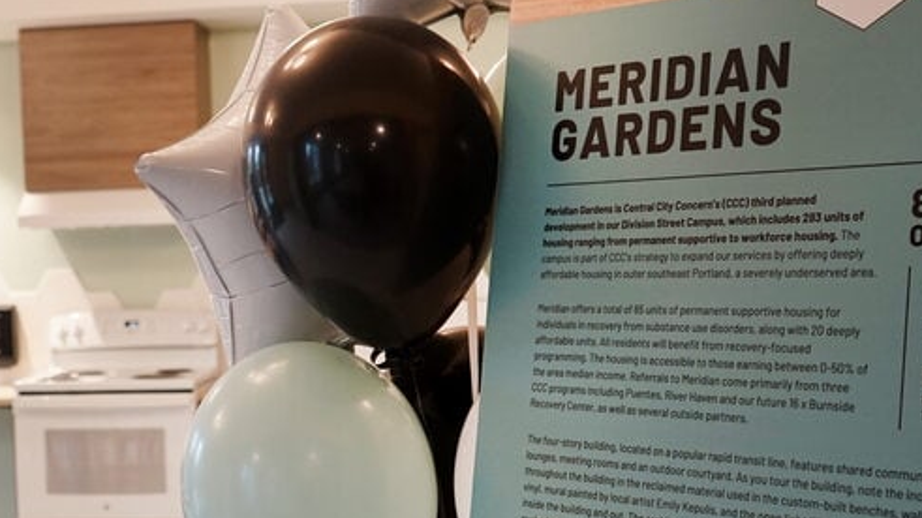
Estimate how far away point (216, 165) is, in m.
1.431
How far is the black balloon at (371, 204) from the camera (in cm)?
119.8
